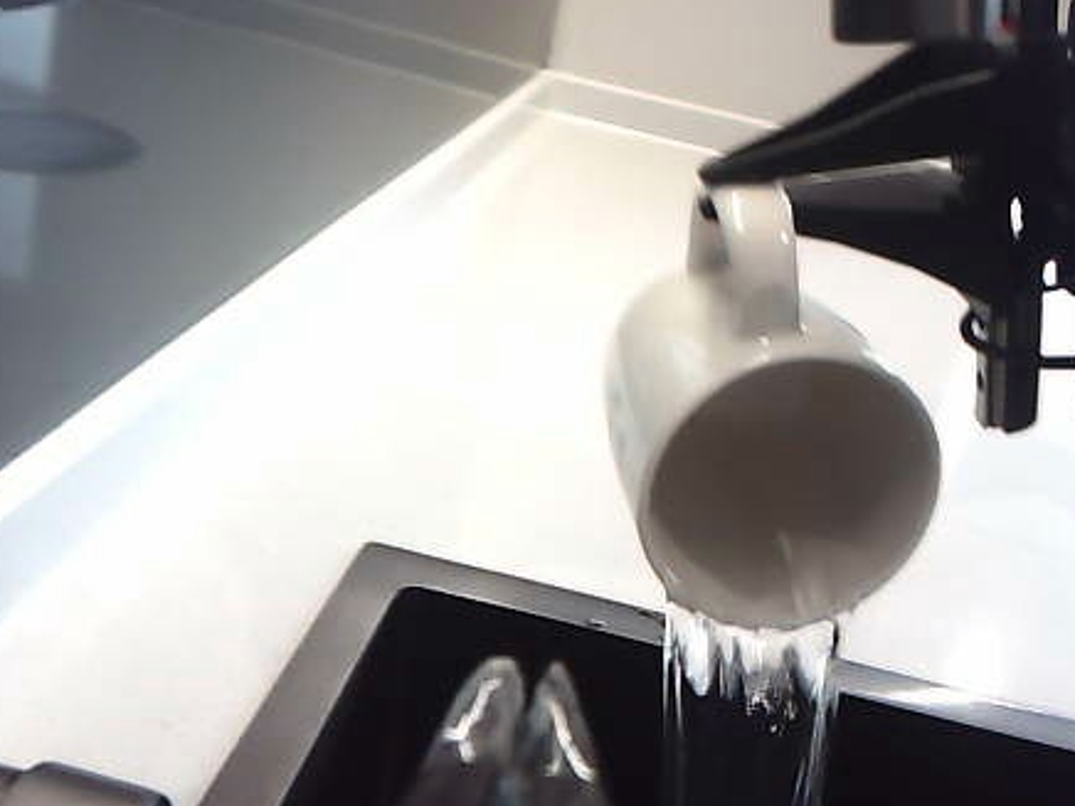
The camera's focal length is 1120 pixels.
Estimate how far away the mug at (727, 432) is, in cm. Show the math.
Physical size ≈ 7.9 cm
Edges: (627, 499), (863, 343)
Apparent size = sqrt((863 - 627)^2 + (499 - 343)^2) = 283 px
Distance = focal length * physical size / apparent size = 1120 * 7.9 / 283 = 31.3 cm
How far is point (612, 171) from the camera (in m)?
1.210
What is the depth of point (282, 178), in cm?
64.4
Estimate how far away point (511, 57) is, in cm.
115.9
